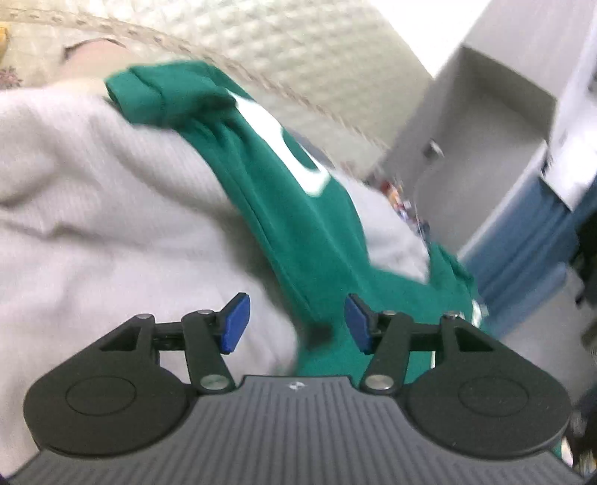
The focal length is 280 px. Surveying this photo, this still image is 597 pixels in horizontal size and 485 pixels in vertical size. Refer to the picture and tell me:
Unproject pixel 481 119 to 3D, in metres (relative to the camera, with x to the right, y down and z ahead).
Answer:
(0.928, -0.585, 1.114)

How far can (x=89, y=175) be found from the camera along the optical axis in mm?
181

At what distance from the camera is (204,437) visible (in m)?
0.042

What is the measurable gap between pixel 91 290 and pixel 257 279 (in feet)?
0.569

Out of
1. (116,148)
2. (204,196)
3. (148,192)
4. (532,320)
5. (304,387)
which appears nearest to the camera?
(304,387)

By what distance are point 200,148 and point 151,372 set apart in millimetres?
235

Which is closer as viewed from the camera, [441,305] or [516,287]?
[441,305]

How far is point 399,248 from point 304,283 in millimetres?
350

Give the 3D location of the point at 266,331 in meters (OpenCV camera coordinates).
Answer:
(-0.033, 0.094, 0.258)

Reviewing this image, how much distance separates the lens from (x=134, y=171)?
212 mm

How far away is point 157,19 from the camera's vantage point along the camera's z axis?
376 millimetres

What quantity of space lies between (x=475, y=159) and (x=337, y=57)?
94.1cm

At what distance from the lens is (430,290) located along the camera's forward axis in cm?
43.8

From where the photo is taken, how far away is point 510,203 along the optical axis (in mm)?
1134

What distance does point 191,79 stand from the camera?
0.217m

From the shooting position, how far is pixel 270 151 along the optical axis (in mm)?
275

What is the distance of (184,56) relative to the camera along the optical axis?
46.6 cm

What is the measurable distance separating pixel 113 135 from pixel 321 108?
2.078 feet

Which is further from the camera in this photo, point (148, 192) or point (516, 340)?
point (516, 340)

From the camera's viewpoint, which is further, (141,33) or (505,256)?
(505,256)

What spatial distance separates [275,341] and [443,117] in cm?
132.1

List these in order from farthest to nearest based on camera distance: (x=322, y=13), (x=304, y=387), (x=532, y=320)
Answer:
(x=532, y=320), (x=322, y=13), (x=304, y=387)

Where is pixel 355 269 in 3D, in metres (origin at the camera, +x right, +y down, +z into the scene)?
(0.062, 0.040, 0.307)
